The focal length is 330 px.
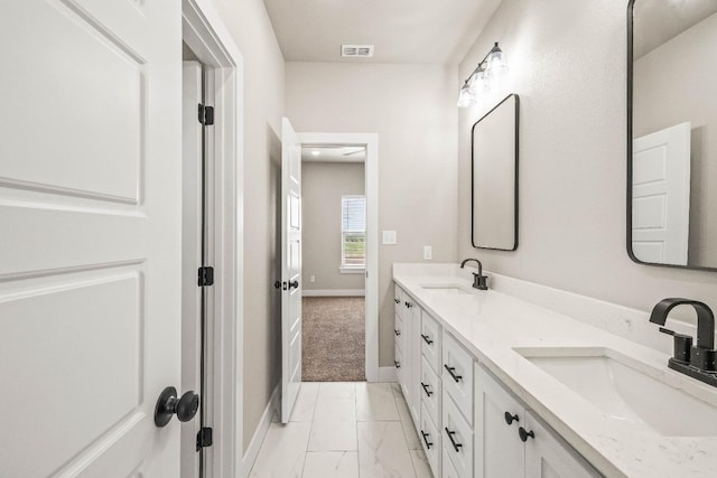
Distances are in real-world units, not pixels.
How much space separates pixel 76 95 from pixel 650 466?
1068mm

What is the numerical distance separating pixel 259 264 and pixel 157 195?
1.40 meters

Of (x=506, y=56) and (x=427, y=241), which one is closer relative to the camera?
(x=506, y=56)

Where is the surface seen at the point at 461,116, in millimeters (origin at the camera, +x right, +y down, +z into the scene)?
(883, -1052, 2877)

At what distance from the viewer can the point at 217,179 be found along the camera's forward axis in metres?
1.55

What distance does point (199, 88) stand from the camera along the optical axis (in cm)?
155

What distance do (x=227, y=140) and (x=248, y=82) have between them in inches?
19.4

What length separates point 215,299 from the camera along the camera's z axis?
61.2 inches

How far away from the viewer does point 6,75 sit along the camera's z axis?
410 millimetres

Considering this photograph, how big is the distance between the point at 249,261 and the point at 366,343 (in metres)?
1.52

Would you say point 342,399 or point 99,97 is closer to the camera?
point 99,97

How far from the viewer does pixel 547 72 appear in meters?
1.68

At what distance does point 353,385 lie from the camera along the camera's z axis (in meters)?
2.86

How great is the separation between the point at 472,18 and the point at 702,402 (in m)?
2.47

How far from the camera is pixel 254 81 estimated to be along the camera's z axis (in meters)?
1.97

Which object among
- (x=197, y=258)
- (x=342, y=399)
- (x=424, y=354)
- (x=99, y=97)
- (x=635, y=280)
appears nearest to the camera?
(x=99, y=97)

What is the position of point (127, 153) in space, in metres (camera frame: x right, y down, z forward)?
(-0.44, -0.16, 0.63)

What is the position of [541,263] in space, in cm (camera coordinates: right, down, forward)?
(95, 13, 173)

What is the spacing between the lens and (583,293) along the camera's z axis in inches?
56.3

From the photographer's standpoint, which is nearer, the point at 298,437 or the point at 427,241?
the point at 298,437

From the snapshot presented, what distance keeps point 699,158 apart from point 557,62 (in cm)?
91

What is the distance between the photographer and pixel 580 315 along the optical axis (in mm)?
1404

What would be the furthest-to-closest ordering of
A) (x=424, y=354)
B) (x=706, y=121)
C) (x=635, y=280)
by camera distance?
(x=424, y=354) > (x=635, y=280) > (x=706, y=121)
